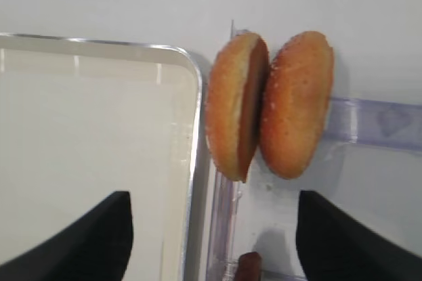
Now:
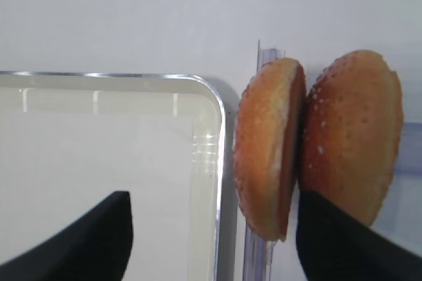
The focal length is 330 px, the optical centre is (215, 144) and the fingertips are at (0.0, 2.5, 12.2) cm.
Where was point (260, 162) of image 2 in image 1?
[225, 109]
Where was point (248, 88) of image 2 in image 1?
[218, 53]
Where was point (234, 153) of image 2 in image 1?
[205, 106]
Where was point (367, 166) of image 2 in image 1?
[305, 117]
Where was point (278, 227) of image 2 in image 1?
[237, 165]
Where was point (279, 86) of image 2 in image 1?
[242, 51]
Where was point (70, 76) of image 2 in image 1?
[63, 41]
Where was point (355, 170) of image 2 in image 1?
[296, 120]
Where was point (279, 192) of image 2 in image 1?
[239, 134]
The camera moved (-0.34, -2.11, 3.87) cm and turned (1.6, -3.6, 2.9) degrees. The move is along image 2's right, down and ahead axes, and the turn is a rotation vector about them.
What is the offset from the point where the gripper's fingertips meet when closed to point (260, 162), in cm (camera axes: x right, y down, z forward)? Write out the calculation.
Match in image 1: (225, 109)
Lens distortion: small
With the camera's turn undone = (225, 109) rotated by (-1.6, 3.6, -2.9) degrees = (244, 117)
Parallax in y = 117 - 162 = -45 px
Pixels from centre = 117 - 144 = -27 px
Depth = (focal length * move down - pixels from centre * move ahead) / parallax = (330 * (-2.11) - (-27) * 3.87) / (-45) = (-696.3 - (-104.49)) / (-45) = -591.81 / (-45) = 13.2 cm
Right of the camera = (x - centre x) * depth / focal length = (260 - 215) * 13.2 / 330 = 1.8 cm
Down from the camera = (y - centre y) * depth / focal length = (162 - 144) * 13.2 / 330 = 0.7 cm
From the fingertips = (right, down, depth) - fingertips = (1.8, 0.7, 13.2) - (0.0, 2.5, 12.2) = (1.8, -1.8, 1.0) cm
Would the fingertips close on that exact spot? no
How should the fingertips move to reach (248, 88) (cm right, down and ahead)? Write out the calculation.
Match in image 1: (218, 53)
Lens distortion: small
With the camera's turn undone = (218, 53) rotated by (-1.6, 3.6, -2.9) degrees = (234, 62)
Parallax in y = 62 - 88 = -26 px
Pixels from centre = 62 - 144 = -82 px
Depth = (focal length * move down - pixels from centre * move ahead) / parallax = (330 * (-2.11) - (-82) * 3.87) / (-26) = (-696.3 - (-317.34)) / (-26) = -378.96 / (-26) = 14.6 cm
Right of the camera = (x - centre x) * depth / focal length = (248 - 215) * 14.6 / 330 = 1.5 cm
Down from the camera = (y - centre y) * depth / focal length = (88 - 144) * 14.6 / 330 = -2.5 cm
From the fingertips = (right, down, depth) - fingertips = (1.5, -2.5, 14.6) - (0.0, 2.5, 12.2) = (1.5, -5.0, 2.4) cm
Would the fingertips close on that exact spot? no
